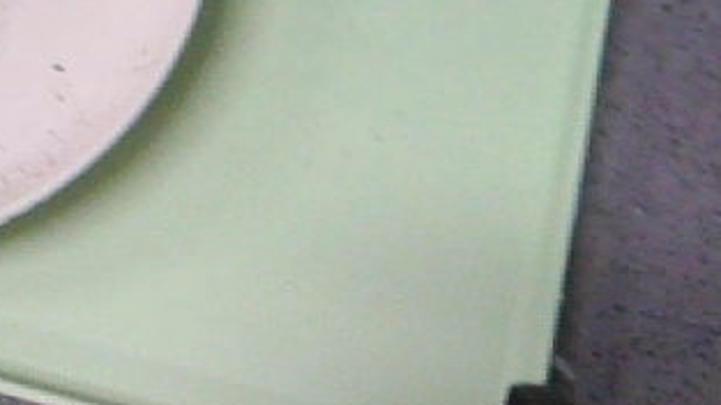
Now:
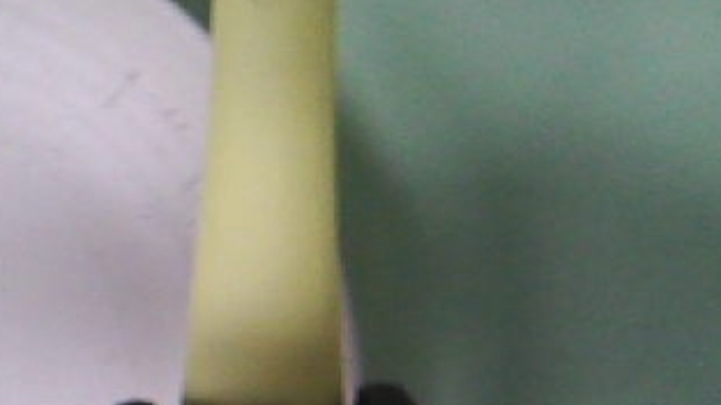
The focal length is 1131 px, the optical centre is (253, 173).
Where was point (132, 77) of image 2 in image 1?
out of view
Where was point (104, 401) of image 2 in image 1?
out of view
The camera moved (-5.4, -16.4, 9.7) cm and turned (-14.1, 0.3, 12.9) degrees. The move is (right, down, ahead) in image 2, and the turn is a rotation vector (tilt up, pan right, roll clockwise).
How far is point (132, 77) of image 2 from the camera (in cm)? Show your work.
Match in image 1: out of view, so can't triangulate
Depth by eye ≈ 21.8 cm
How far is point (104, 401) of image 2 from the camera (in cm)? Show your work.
Match in image 1: out of view, so can't triangulate
Depth by eye ≈ 21.8 cm
